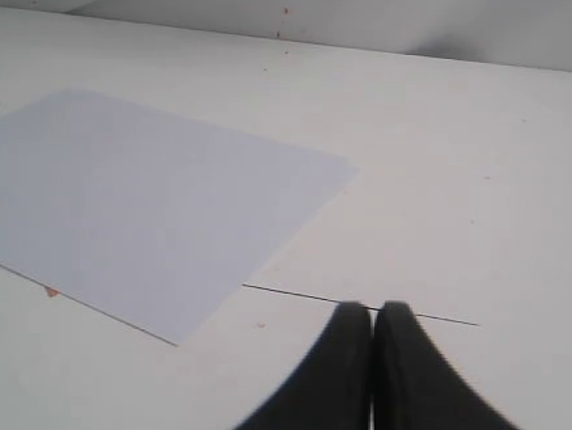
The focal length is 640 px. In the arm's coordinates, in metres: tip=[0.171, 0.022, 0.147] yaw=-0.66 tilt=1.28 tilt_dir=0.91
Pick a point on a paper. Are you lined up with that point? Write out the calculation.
Paper: pixel (130, 203)
Where the gripper would land if lowered vertically: below the image
Gap right in the image: about -0.160 m
Gap up in the image: about 0.284 m
Image right, in the arm's axes = (cos(yaw), sin(yaw)) = (cos(-0.66), sin(-0.66)) = (0.790, -0.613)
Image up, in the arm's axes = (-sin(yaw), cos(yaw)) = (0.613, 0.790)
Move = gap right * image right + gap up * image up = -0.160 * (0.790, -0.613) + 0.284 * (0.613, 0.790) = (0.048, 0.322) m
New position = tip + move = (0.171, 0.022) + (0.048, 0.322) = (0.219, 0.344) m
Length of the move = sqrt(0.048^2 + 0.322^2) = 0.326 m
Lined up (within 0.02 m)? 0.326 >= 0.02, so no
